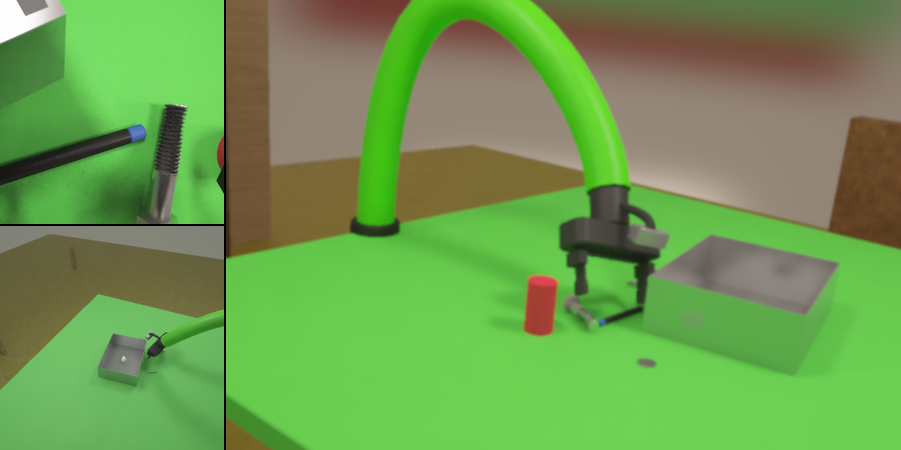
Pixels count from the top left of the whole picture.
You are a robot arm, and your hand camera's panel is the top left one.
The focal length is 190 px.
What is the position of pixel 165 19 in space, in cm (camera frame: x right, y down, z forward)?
(3.8, -6.5, 13.2)

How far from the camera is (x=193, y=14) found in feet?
0.450

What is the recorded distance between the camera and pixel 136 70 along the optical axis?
128 mm

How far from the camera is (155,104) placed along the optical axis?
0.434ft

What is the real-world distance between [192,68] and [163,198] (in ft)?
0.303

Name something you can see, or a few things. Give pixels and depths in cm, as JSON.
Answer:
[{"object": "bolt", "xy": [165, 170], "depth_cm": 11.7}, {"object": "pen", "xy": [68, 154], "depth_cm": 10.8}]

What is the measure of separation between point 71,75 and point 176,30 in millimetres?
81

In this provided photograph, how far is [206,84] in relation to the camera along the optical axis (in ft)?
0.466

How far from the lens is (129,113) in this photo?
0.419 ft

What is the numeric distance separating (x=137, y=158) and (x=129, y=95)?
4.4 cm

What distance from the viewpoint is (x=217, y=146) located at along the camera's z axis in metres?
0.147

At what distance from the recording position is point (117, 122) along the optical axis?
0.126 metres

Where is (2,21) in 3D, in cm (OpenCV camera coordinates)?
(-6.1, -5.0, 10.4)

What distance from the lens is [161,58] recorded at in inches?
5.20
